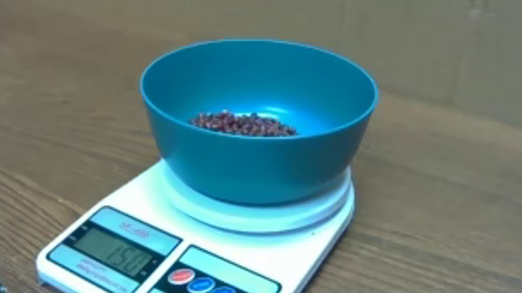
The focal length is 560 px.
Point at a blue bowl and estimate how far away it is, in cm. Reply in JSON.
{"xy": [284, 81], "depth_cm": 47.3}
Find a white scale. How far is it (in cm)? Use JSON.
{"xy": [189, 264], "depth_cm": 34.2}
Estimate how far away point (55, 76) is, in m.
0.63
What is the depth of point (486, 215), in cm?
44.7
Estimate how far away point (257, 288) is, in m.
0.33
